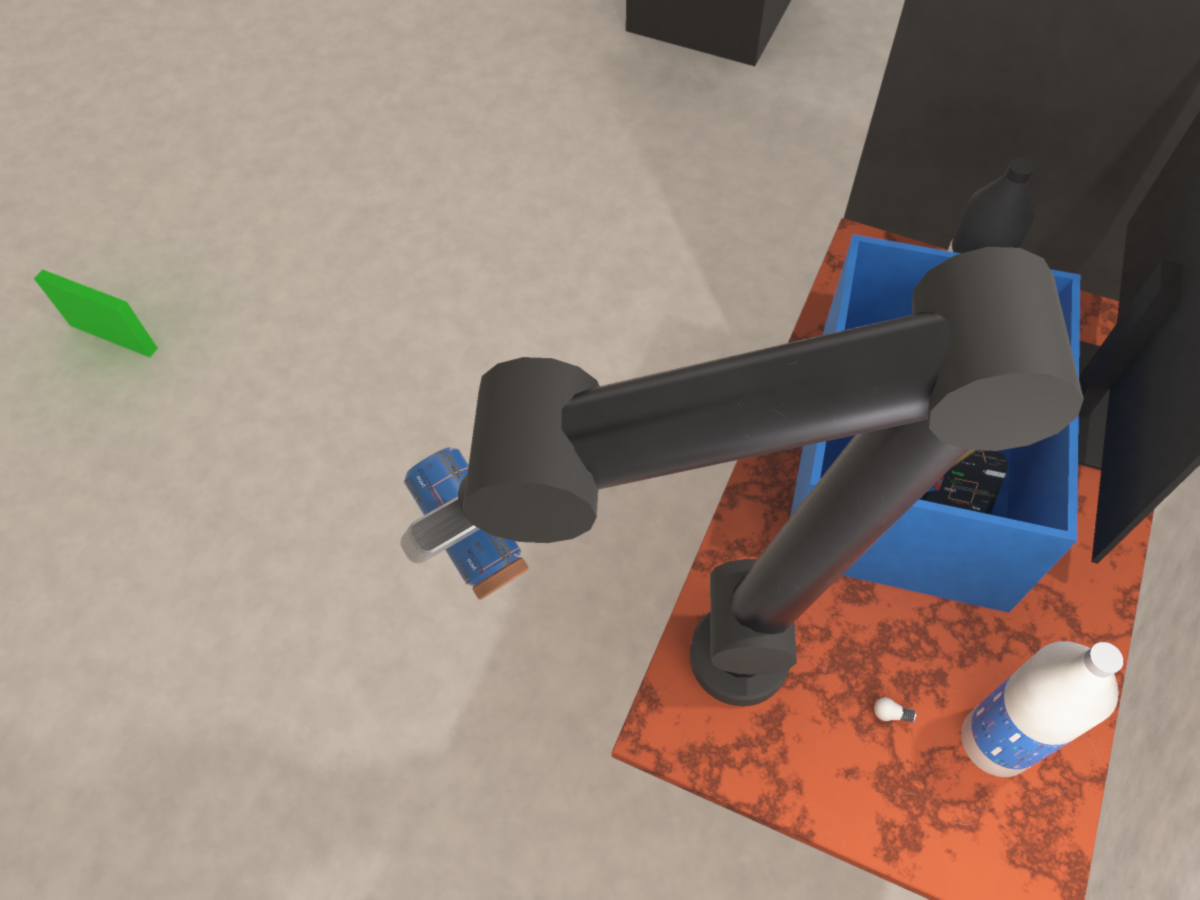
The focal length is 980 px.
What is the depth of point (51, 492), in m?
2.447
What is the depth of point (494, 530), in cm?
73.4
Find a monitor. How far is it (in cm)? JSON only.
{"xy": [1148, 358], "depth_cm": 125.6}
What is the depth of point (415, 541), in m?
0.837
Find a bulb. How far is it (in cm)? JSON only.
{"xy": [893, 711], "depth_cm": 120.2}
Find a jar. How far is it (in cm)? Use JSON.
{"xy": [478, 548], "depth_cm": 92.9}
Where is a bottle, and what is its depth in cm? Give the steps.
Location: (1042, 707)
Endpoints: (1020, 667), (1068, 742)
Span in pixels = sqrt((1068 - 1020)**2 + (742 - 667)**2) = 89 px
True span ~ 9.0 cm
Depth = focal length * true span / span in pixels = 980 * 9.0 / 89 = 99.1 cm
